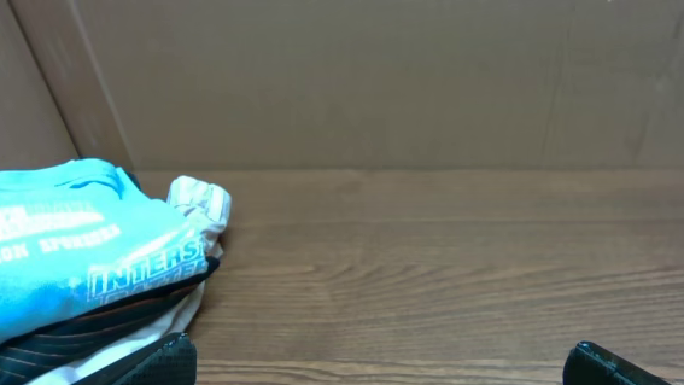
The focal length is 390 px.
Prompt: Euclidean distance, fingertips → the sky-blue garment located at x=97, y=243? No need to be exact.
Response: 0.24 m.

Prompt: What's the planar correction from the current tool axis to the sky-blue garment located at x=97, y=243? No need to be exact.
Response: 0.19 m to the left / 0.05 m down.

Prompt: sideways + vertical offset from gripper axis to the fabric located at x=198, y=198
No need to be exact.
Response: 0.19 m to the left / 0.09 m down.

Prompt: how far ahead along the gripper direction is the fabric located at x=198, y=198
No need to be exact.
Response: 0.30 m.

